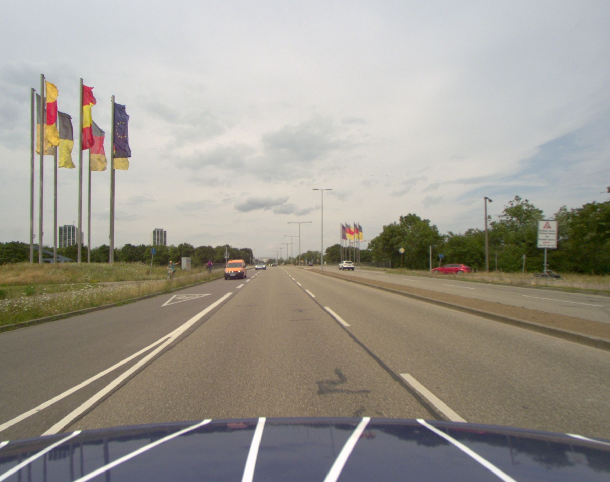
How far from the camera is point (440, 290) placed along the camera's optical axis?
1746cm

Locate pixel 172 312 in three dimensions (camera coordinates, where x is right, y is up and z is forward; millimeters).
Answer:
(-4645, -2487, 9990)

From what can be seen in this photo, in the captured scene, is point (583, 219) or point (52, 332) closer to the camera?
point (52, 332)

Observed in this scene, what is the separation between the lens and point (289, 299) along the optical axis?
1349 cm

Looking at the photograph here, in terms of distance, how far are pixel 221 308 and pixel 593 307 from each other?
505 inches

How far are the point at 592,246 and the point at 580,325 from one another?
4444 centimetres

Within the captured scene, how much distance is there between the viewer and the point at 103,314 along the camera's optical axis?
10100 millimetres

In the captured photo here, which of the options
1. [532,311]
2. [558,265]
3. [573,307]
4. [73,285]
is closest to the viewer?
[532,311]

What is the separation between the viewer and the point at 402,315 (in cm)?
946

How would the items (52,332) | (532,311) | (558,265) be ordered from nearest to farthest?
1. (52,332)
2. (532,311)
3. (558,265)

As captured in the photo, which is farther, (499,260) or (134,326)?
(499,260)

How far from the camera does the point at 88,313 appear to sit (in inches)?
386

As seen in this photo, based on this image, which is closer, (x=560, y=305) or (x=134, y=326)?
(x=134, y=326)

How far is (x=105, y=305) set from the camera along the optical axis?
433 inches

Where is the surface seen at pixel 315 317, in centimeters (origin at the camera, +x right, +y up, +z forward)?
(22, -229, 916)

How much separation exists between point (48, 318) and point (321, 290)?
12554 millimetres

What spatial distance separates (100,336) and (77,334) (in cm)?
101

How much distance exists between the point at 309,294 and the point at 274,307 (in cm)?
502

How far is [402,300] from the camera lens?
41.4 ft

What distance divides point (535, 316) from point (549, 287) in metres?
12.1

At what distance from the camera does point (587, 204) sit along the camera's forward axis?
3802 centimetres

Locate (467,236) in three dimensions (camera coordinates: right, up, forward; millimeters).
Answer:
(27328, 595, 58035)

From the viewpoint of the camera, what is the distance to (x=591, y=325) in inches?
327
